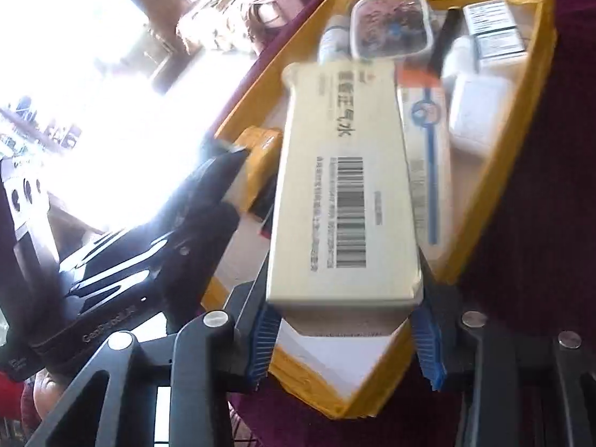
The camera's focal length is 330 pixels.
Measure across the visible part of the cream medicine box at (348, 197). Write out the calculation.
Physical size ≈ 4.3 cm
Edges: (276, 197), (410, 197)
Apparent size = 410 - 276 = 134 px
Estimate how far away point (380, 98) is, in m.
0.129
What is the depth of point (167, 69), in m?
2.574
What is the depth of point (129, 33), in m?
2.331
